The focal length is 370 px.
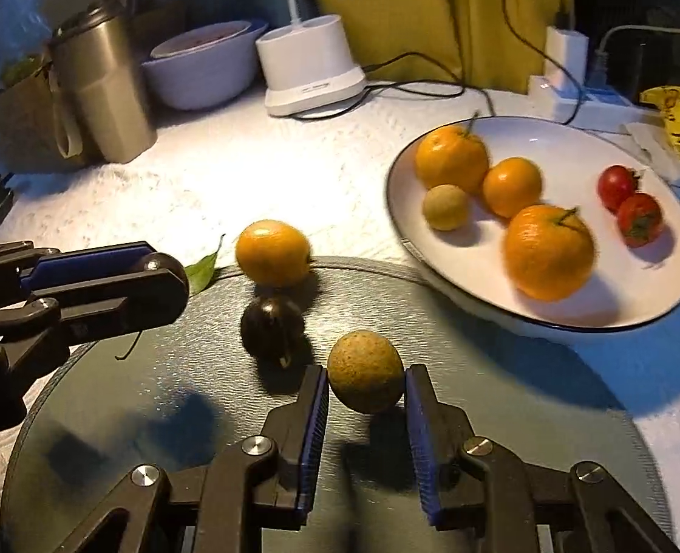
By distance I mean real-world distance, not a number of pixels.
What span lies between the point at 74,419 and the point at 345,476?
144 millimetres

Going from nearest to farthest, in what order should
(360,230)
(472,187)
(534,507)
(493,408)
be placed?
1. (534,507)
2. (493,408)
3. (472,187)
4. (360,230)

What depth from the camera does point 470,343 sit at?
150 millimetres

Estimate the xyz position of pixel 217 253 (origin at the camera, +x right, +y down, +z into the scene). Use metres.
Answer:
(-0.072, -0.013, 0.212)

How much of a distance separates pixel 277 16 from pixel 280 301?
345mm

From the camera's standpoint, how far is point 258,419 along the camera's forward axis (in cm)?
14.2

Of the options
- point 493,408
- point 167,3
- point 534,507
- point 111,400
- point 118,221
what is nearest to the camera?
point 534,507

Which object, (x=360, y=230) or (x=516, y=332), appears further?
(x=360, y=230)

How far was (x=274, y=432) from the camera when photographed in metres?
0.086

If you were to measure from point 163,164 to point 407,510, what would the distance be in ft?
1.079

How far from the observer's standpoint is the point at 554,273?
13.3 cm

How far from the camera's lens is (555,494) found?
58 millimetres

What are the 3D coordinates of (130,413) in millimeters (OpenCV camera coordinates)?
(-100, 64, 149)

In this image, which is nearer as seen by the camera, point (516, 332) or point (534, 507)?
point (534, 507)

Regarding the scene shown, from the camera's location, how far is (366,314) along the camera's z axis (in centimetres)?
16.8

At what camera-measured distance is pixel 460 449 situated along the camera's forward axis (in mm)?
75

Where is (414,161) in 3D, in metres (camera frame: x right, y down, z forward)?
(0.043, -0.067, 0.209)

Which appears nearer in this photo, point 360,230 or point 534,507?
point 534,507

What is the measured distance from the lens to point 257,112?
1.157ft

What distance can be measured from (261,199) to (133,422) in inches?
6.37

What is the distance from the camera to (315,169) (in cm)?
26.1

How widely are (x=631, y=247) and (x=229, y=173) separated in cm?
28.1

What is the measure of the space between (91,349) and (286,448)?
0.163 m
